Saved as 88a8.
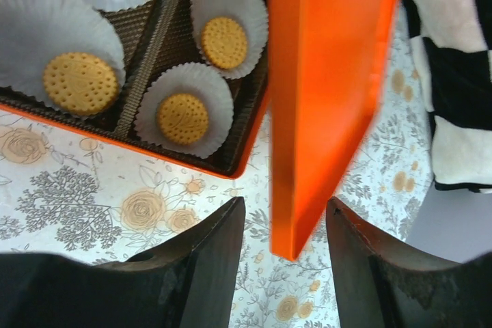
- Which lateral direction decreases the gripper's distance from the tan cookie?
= left
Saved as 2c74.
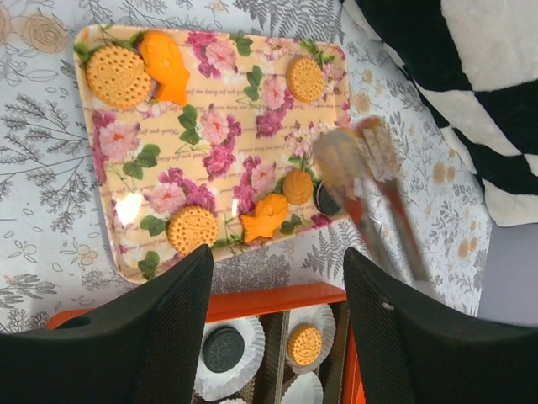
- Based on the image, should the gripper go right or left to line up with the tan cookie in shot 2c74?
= left
